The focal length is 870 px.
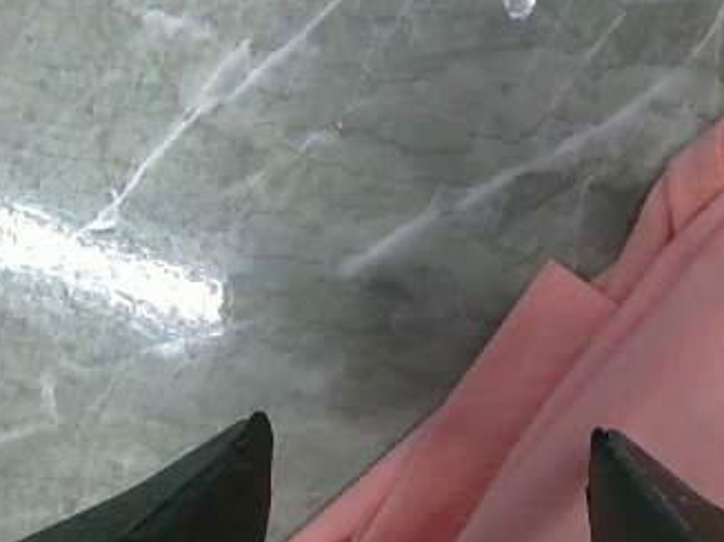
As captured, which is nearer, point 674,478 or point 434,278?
point 674,478

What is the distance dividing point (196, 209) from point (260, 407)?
0.153 ft

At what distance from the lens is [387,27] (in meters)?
0.177

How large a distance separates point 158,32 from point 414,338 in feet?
0.267

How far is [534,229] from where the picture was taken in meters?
0.188

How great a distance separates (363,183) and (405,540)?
0.078 m

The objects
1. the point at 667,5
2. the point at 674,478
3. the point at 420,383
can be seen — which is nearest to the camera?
the point at 674,478

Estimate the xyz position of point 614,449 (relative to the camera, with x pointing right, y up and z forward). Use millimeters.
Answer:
(38, -27, 126)

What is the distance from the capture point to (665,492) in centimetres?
10.6

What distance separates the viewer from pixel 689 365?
0.526 ft

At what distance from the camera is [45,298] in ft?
0.632

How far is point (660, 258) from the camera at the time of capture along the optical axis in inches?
6.78

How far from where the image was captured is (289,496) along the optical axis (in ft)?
0.675

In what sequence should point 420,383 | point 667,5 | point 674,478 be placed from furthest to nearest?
point 420,383 > point 667,5 > point 674,478

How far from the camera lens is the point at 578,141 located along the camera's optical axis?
0.600 ft

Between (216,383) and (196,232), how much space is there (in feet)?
0.113

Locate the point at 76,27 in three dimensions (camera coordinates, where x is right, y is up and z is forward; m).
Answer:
(-0.054, 0.046, 0.178)

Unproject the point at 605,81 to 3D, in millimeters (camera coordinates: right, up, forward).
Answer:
(51, 39, 180)

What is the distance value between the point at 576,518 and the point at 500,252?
2.38 inches

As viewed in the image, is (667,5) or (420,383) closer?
(667,5)

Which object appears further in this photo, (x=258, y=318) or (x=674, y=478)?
(x=258, y=318)

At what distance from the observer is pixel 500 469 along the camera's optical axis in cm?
17.2
